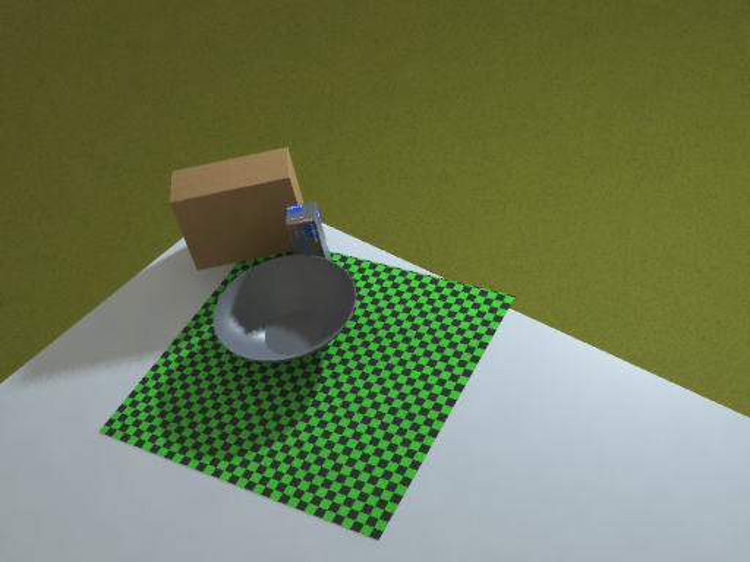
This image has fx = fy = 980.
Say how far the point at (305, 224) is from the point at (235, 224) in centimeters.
11.7
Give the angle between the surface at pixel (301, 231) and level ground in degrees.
90
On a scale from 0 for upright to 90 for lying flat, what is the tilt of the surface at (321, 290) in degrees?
49
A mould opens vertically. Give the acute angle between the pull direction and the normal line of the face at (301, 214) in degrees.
1
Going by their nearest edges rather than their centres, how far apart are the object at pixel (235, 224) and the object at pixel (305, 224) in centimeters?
2.3
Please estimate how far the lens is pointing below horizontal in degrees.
43
